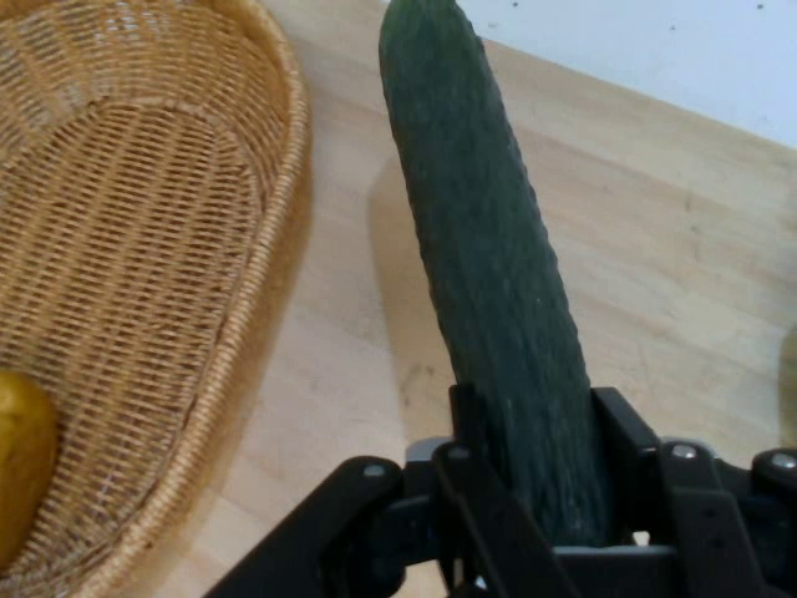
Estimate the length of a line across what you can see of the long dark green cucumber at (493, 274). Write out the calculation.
True size: about 3.3 cm
Opposite edges: (429, 292), (555, 257)
Size in the image = sqrt((555 - 429)^2 + (292 - 257)^2) = 131 px
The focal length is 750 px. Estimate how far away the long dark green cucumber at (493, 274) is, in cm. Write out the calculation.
Depth = focal length * true size / size in the image = 750 * 3.3 / 131 = 18.9 cm
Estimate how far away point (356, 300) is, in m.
0.380
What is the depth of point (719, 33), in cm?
41.5
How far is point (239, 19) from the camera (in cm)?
39.3
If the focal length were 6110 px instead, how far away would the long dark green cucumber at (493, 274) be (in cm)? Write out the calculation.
Depth = focal length * true size / size in the image = 6110 * 3.3 / 131 = 153.9 cm
